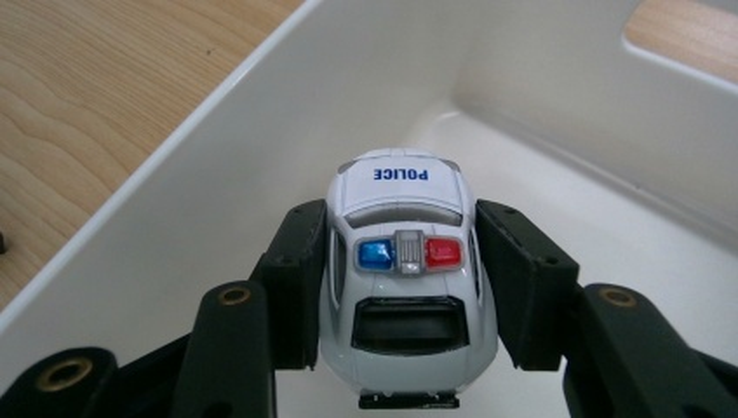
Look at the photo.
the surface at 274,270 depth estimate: 7.0 centimeters
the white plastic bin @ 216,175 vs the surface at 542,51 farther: the surface at 542,51
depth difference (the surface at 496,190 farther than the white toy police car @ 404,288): 8.6 centimeters
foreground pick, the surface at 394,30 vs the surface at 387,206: the surface at 387,206
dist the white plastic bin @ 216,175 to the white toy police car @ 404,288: 5.5 centimeters
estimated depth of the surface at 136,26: 23.3 centimeters
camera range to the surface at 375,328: 8.2 centimeters
